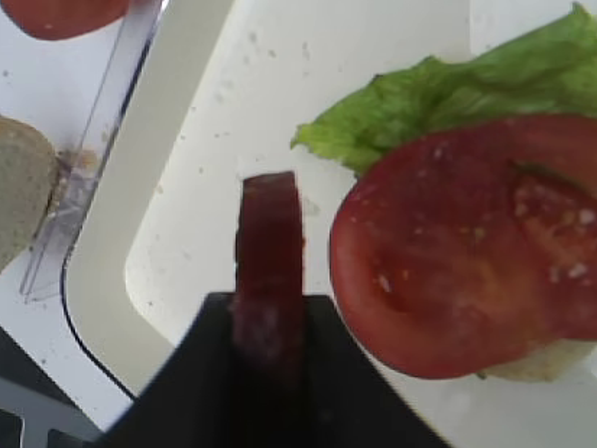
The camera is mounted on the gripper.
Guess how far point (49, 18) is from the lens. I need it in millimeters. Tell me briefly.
In this image, the depth of point (49, 18) is roughly 224 mm.
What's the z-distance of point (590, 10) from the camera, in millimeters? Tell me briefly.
Relative to the camera, point (590, 10) sits at a depth of 184 mm.
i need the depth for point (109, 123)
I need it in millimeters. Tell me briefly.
Looking through the camera, point (109, 123) is about 244 mm away.
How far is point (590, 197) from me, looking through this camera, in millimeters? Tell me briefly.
Point (590, 197) sits 173 mm from the camera.
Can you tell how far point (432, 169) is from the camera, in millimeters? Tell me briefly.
The z-distance from the camera to point (432, 169) is 187 mm.
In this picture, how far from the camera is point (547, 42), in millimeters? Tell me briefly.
The z-distance from the camera to point (547, 42) is 168 mm.
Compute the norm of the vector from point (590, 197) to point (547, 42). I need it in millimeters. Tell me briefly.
Measured in 3D, the distance from point (590, 197) to point (547, 42) is 39 mm.
